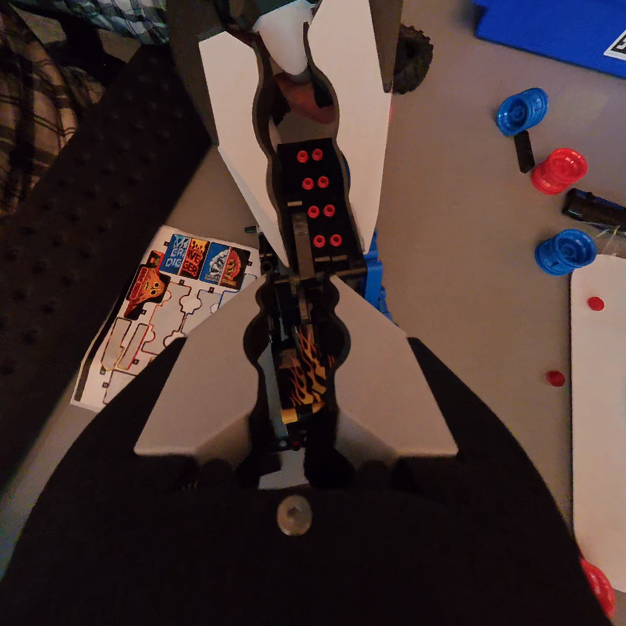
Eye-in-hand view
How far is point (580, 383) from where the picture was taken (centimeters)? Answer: The camera is 23 centimeters from point (580, 383).
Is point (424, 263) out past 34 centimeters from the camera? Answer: No
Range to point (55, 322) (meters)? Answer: About 0.19 meters from the camera.
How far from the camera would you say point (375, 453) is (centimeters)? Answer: Approximately 7 centimeters.
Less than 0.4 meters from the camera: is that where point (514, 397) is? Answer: Yes
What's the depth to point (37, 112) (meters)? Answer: 0.24 meters.
